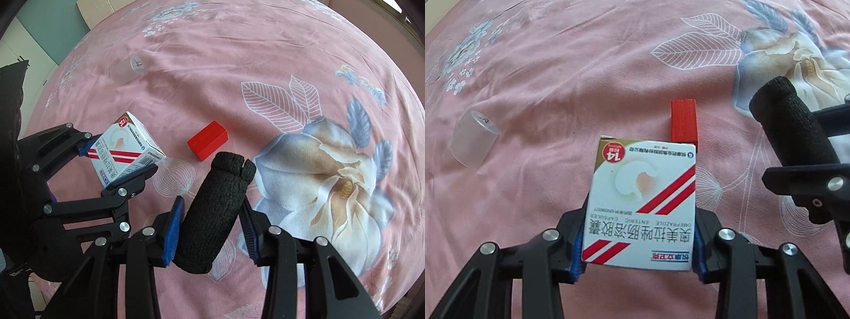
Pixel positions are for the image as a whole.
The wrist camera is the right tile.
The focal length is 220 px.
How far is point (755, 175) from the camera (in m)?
0.147
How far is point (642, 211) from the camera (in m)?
0.082
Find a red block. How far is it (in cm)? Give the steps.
Location: (682, 121)
Edge pixels: (670, 126), (697, 125)
Size in the image = sqrt((697 - 670)**2 + (126 - 125)**2) = 27 px
Actual size ~ 2.0 cm
Depth = focal length * actual size / size in the image = 220 * 2.0 / 27 = 16.3 cm
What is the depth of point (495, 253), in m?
0.060
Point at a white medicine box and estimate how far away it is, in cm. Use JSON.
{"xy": [642, 206], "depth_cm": 8.3}
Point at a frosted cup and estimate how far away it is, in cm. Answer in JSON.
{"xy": [471, 143], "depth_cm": 19.8}
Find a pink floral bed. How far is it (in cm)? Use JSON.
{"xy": [566, 44], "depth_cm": 26.6}
